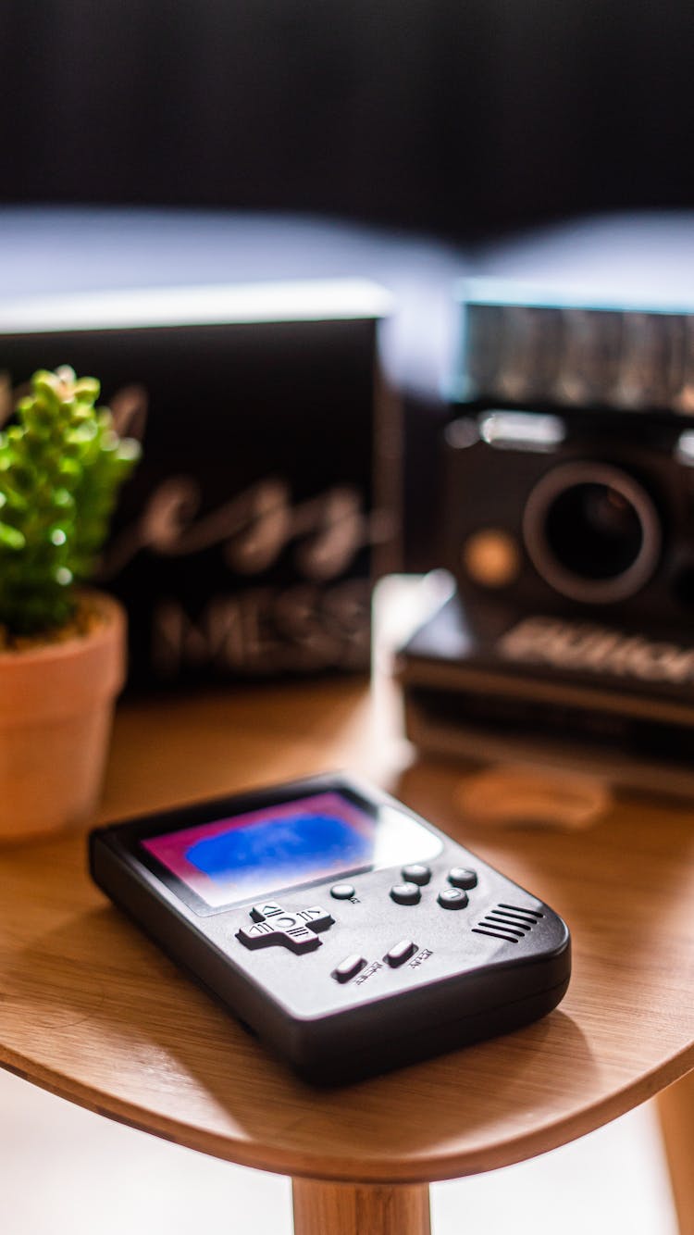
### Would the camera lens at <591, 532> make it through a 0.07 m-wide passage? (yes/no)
yes

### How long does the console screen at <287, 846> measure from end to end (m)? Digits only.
0.074

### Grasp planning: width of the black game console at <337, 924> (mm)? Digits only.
71

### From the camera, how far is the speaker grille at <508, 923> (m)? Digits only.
0.488

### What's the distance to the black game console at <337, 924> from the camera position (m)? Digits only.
0.490

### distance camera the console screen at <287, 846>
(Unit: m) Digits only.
0.532

